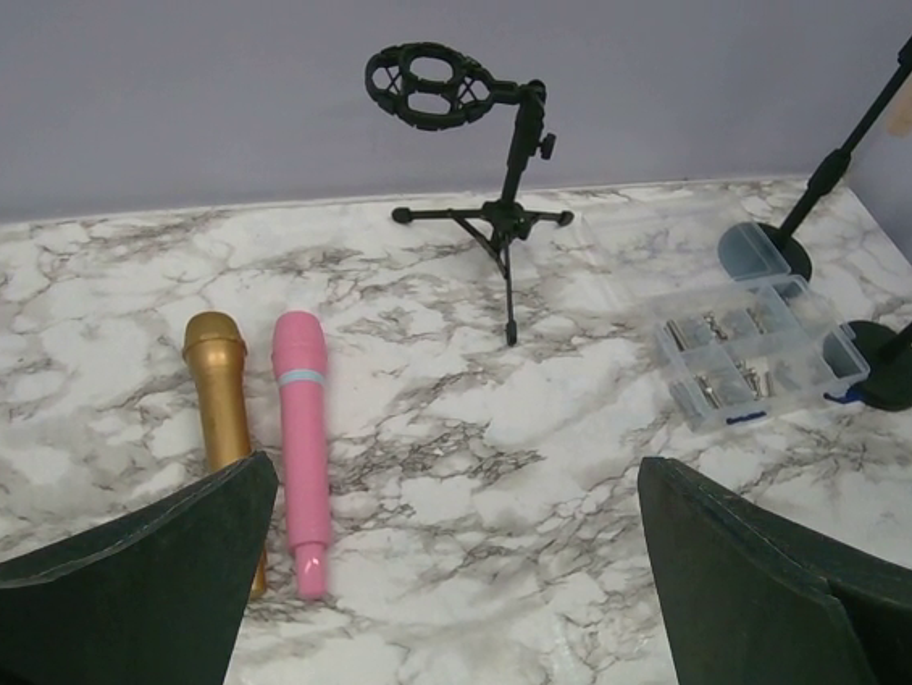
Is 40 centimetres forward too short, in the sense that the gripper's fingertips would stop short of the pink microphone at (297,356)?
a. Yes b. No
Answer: b
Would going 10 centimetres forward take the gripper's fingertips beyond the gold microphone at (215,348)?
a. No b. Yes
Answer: a
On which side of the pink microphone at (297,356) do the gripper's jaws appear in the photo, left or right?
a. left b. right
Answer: b
